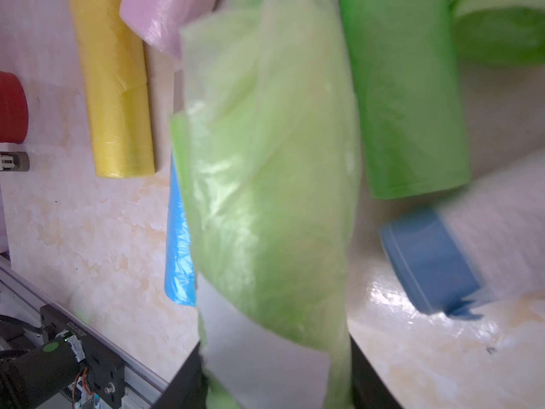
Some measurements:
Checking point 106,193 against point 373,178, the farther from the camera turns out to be point 106,193.
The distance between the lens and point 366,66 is 9.7 centimetres.
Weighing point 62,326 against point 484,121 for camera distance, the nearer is point 484,121.
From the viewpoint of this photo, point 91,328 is 32.2 centimetres away.
